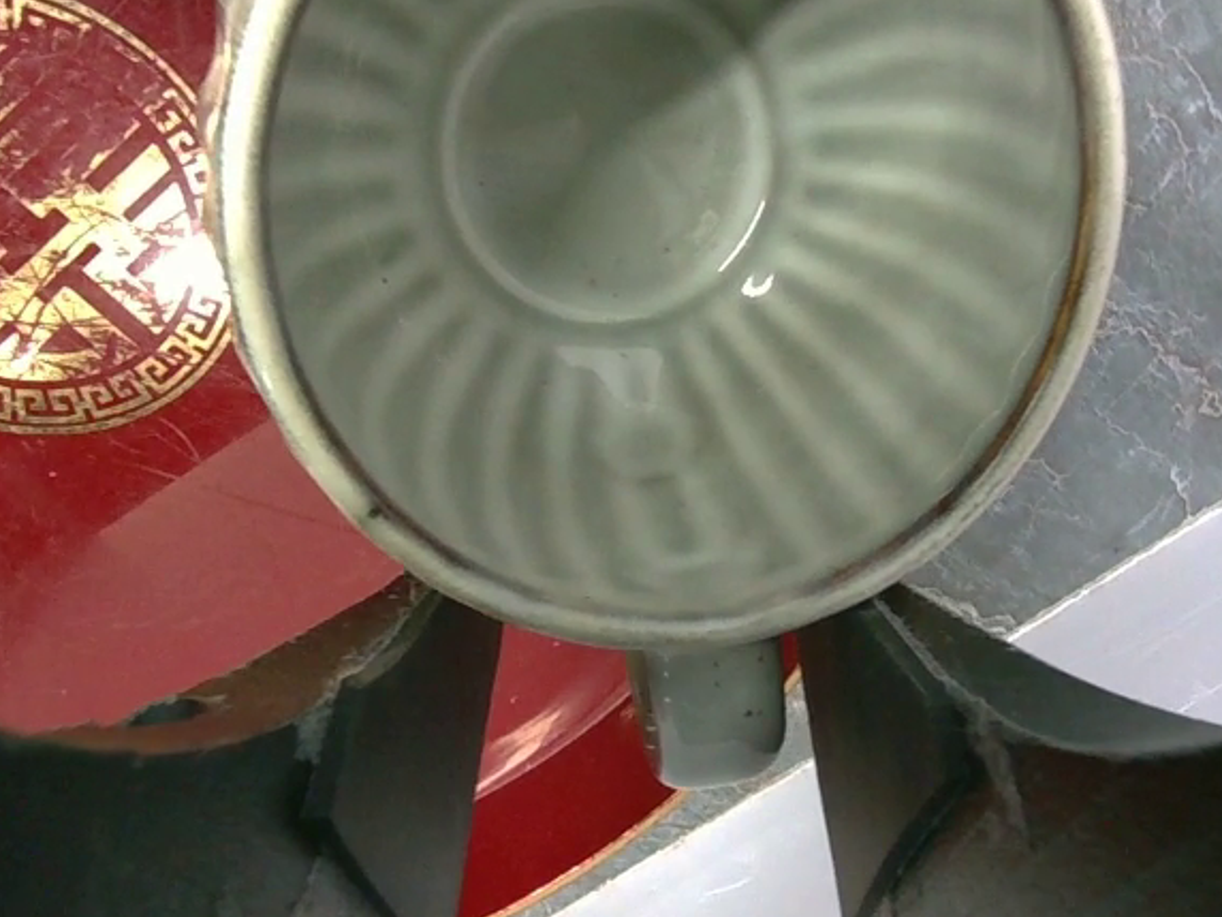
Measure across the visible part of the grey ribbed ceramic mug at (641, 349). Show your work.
Physical size ≈ 7.9 cm
Endpoints: (242, 349), (1084, 349)
Size in the image = 1084 - 242 = 842 px
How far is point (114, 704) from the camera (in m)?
0.177
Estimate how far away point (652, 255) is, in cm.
11.5
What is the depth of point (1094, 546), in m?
0.211
